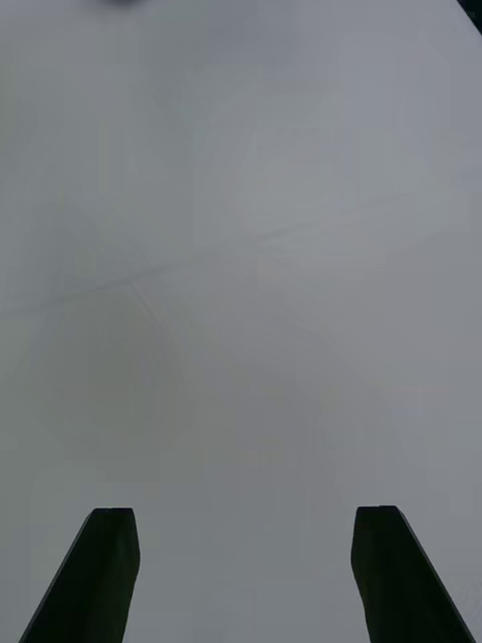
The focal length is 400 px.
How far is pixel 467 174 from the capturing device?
1.112ft

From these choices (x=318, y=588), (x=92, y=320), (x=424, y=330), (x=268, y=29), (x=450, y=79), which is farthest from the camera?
(x=268, y=29)

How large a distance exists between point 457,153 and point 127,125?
0.319 meters

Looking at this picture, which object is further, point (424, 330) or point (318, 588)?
point (424, 330)

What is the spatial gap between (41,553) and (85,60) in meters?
0.492

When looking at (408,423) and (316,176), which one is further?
(316,176)

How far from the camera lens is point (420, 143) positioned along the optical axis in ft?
1.164

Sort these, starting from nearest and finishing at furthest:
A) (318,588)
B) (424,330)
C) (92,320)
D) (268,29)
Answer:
(318,588), (424,330), (92,320), (268,29)

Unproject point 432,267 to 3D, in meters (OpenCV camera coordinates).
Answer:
(0.158, -0.044, 0.316)

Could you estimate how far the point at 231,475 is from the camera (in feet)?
0.933

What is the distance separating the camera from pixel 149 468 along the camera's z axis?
293 millimetres

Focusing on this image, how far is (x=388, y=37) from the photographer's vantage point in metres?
0.401

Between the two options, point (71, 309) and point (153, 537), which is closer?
point (153, 537)

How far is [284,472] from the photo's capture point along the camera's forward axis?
28.1cm

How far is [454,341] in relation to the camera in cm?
29.5

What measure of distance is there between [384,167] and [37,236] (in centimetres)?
32.6

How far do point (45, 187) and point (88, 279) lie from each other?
12.0 centimetres

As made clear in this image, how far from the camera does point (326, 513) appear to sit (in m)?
0.269

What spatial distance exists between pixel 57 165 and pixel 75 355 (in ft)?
0.672

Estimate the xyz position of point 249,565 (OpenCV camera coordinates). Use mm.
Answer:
(9, 164, 265)

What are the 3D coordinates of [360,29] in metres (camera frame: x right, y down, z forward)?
(0.131, -0.307, 0.409)

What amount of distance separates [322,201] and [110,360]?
22.7cm

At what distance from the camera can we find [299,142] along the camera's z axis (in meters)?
0.371
